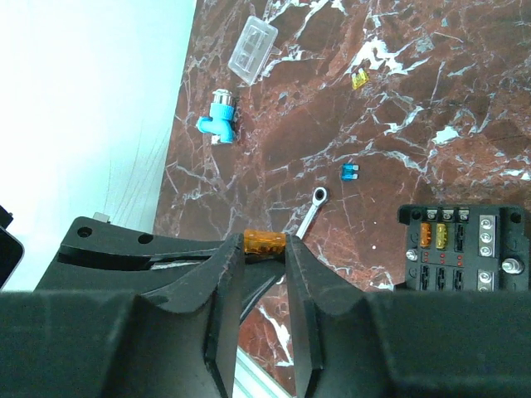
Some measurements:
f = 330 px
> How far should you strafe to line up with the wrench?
right: 6.6 centimeters
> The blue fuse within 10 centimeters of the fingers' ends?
no
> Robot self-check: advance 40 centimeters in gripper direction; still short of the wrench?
no
